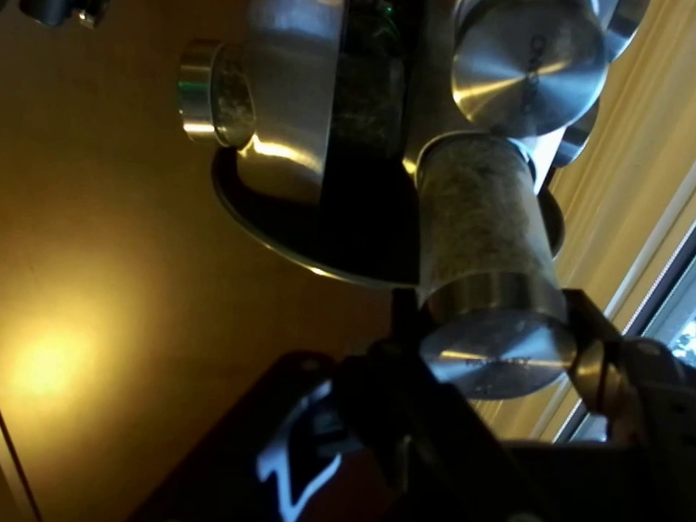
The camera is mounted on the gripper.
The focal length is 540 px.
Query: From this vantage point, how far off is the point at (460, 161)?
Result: Approximately 18cm.
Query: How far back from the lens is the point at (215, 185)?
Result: Approximately 25cm.
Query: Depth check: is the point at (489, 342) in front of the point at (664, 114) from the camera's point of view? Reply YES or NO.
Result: YES
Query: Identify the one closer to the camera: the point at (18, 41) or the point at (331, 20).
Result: The closer one is the point at (331, 20).
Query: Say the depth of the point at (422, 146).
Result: Roughly 20cm from the viewpoint.
